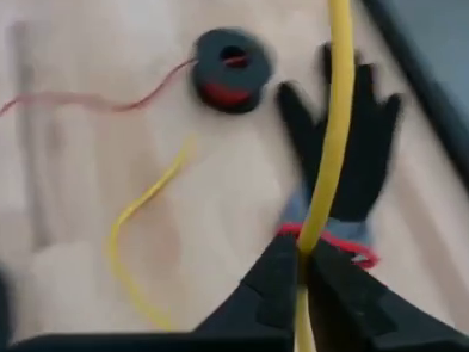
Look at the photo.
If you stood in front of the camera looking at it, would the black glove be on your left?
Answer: Yes.
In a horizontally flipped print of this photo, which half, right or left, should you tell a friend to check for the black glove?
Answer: Left.
